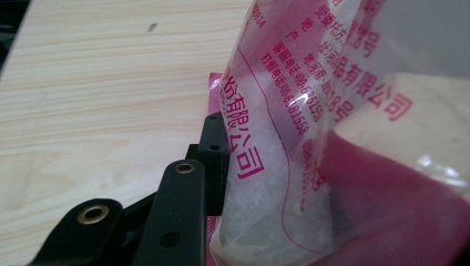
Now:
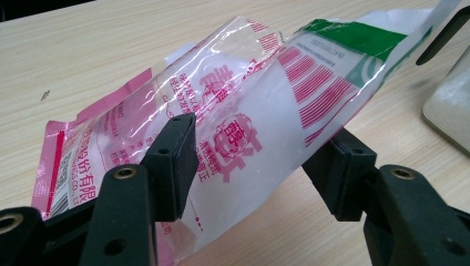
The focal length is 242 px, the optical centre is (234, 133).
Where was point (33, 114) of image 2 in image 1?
[140, 44]
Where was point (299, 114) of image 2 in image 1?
out of view
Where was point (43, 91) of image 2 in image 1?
[150, 22]
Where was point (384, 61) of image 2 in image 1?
out of view
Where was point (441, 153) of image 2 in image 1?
out of view
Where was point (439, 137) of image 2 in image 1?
out of view
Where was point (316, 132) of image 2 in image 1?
out of view
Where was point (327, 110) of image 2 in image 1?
out of view
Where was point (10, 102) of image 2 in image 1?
[116, 26]
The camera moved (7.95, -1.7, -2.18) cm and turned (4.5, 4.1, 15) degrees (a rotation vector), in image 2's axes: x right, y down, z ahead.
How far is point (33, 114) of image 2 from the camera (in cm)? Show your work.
Same point in image 1: (140, 44)
Lens distortion: small
With the camera's turn undone = (140, 44) rotated by (-4.5, -4.1, -15) degrees = (104, 92)
Parallax in x = 104 - 33 = 71 px
Pixels from centre = 104 - 234 = -130 px
Depth = (focal length * move right - pixels from centre * move ahead) / parallax = (242 * 7.95 - (-130) * (-2.18)) / 71 = (1923.9 - 283.4) / 71 = 1640.5 / 71 = 23.1 cm
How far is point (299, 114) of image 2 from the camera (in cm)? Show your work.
Same point in image 1: out of view, so can't triangulate
Depth ~ 8.1 cm
